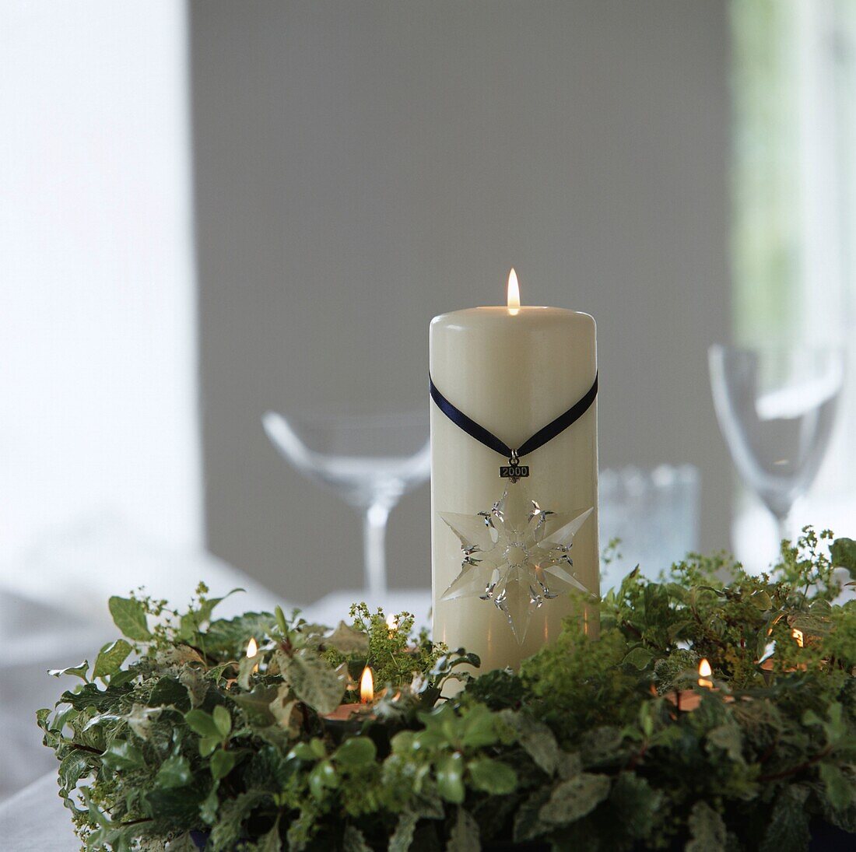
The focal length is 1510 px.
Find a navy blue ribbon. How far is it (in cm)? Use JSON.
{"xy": [499, 443], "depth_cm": 65.5}
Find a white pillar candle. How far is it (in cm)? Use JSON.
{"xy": [468, 479], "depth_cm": 66.3}
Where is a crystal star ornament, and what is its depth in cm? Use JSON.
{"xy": [515, 555], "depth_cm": 65.2}
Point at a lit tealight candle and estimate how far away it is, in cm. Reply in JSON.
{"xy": [356, 708], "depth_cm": 58.0}
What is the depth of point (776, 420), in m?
1.005
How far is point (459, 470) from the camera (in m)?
0.665
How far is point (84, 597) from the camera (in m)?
1.425
